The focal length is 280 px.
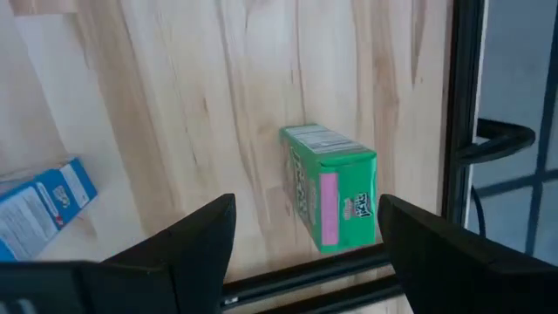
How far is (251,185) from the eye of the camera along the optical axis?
0.300 m

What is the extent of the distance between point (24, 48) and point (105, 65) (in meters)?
0.058

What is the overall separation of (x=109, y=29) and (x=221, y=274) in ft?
0.794

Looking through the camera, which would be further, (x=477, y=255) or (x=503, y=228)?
(x=503, y=228)

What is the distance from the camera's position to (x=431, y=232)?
7.3 cm

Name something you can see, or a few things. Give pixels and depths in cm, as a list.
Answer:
- dark frame rail [461, 131]: 33.1 cm
- green box [330, 200]: 18.6 cm

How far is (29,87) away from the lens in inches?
9.09

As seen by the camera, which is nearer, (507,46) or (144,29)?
(144,29)

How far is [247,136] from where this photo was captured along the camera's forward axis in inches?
11.23

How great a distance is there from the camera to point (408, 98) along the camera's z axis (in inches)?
12.48

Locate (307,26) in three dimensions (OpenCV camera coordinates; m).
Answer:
(0.025, -0.129, 0.271)

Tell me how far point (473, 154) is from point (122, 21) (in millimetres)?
381

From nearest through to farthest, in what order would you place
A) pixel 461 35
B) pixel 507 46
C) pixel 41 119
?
pixel 41 119
pixel 461 35
pixel 507 46

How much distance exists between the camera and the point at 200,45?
253 millimetres

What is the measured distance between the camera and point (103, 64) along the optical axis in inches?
9.42

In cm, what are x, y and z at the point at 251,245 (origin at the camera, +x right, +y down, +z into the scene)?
(-3.4, 9.8, 31.8)

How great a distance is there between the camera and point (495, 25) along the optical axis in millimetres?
1174

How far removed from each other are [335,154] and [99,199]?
228 millimetres
